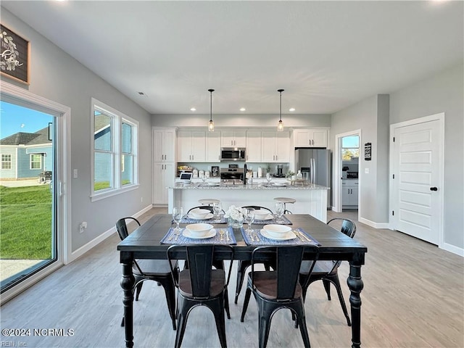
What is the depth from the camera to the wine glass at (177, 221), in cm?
186.1
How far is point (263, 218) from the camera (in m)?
2.18
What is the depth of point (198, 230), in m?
1.73
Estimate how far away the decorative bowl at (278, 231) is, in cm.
175.0
